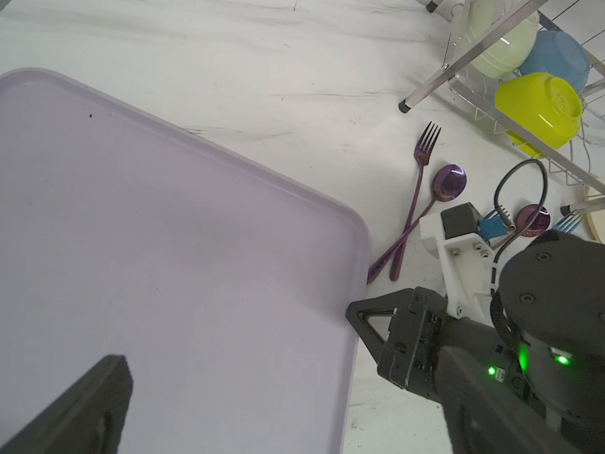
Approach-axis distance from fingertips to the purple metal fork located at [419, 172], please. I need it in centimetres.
31.6 centimeters
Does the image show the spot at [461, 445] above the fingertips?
no
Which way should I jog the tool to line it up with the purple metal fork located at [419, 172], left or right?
right
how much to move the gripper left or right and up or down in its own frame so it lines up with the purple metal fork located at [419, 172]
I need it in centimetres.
right by 20.7 centimeters, then down by 9.3 centimeters
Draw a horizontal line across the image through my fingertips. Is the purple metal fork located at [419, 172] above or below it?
above
